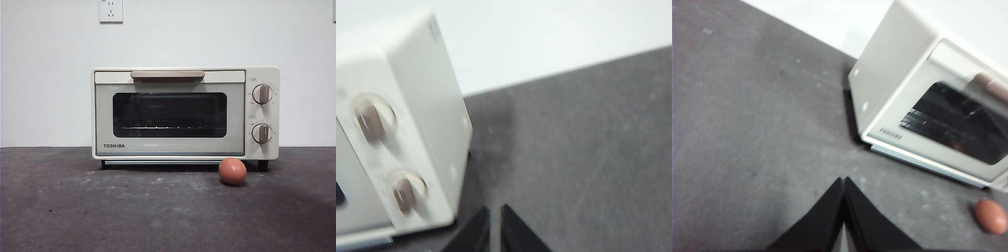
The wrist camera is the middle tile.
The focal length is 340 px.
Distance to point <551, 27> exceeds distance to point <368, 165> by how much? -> Approximately 0.387 meters.
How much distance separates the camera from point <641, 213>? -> Approximately 0.331 meters.
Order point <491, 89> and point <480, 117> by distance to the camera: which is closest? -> Point <480, 117>.
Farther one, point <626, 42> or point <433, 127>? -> Point <626, 42>.
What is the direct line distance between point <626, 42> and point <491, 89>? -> Approximately 0.291 meters.
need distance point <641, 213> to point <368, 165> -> Approximately 0.260 meters.
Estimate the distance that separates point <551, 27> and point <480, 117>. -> Approximately 0.237 meters.
